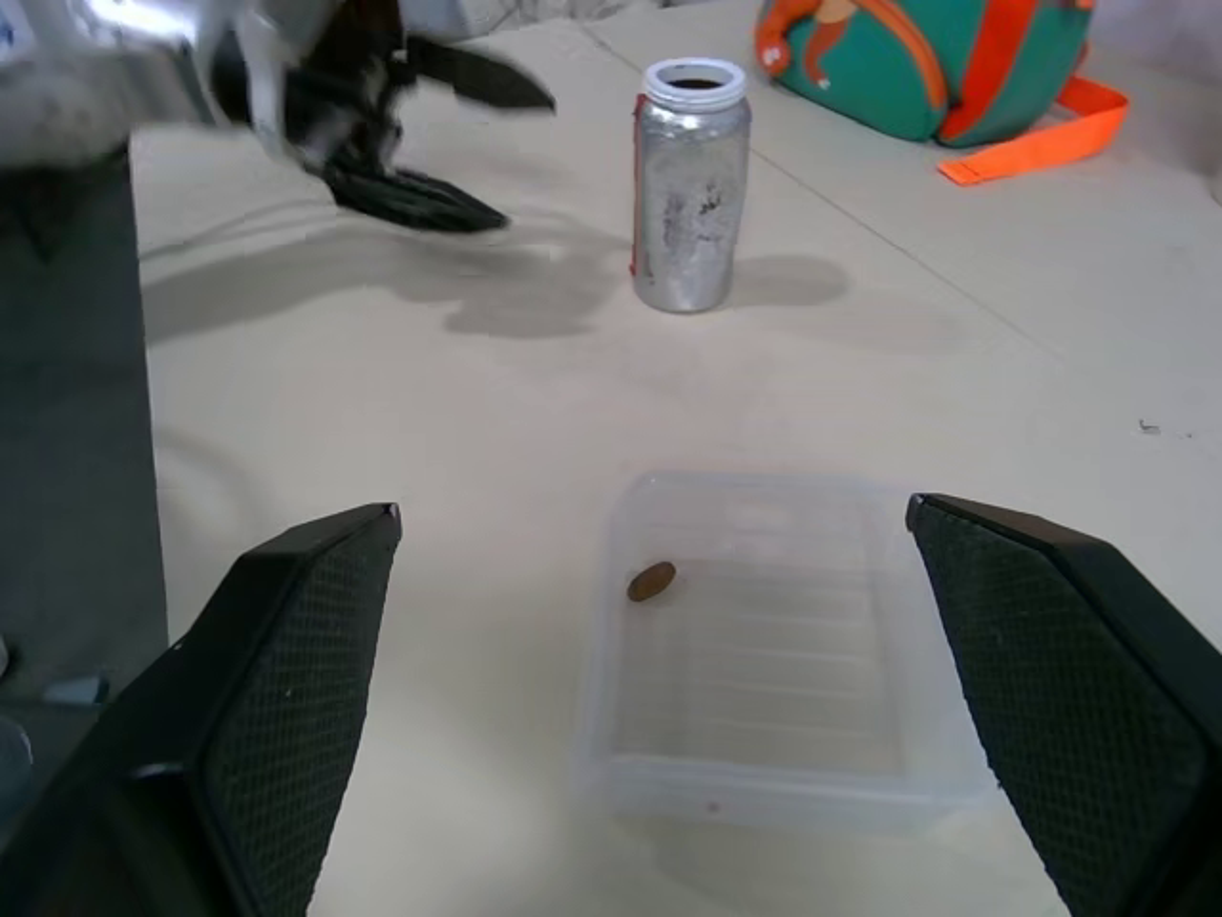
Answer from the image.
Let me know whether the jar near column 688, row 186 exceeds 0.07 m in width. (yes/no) No
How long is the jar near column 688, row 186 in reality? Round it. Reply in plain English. The real-world length of the jar near column 688, row 186 comes to approximately 0.11 m.
